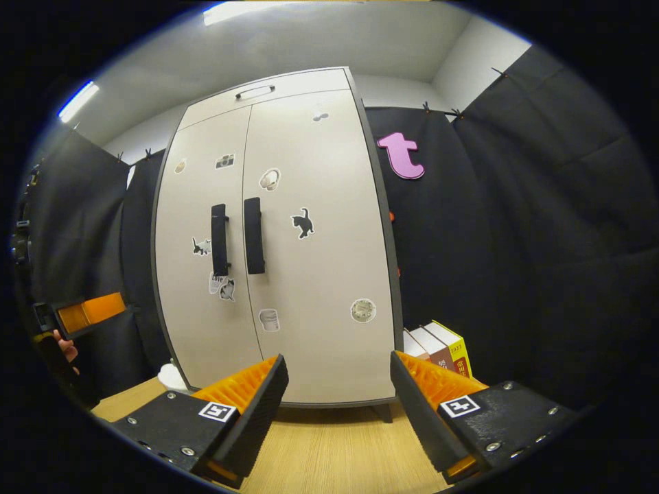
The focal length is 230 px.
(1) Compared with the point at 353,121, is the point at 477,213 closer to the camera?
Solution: No
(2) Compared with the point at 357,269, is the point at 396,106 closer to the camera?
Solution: No
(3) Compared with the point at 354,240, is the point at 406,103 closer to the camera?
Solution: No
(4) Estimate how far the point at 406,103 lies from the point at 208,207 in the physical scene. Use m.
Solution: Around 1.346 m.
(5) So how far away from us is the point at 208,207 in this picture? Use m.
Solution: Estimated at 0.390 m.
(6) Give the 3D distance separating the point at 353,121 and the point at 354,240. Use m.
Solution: roughly 0.307 m
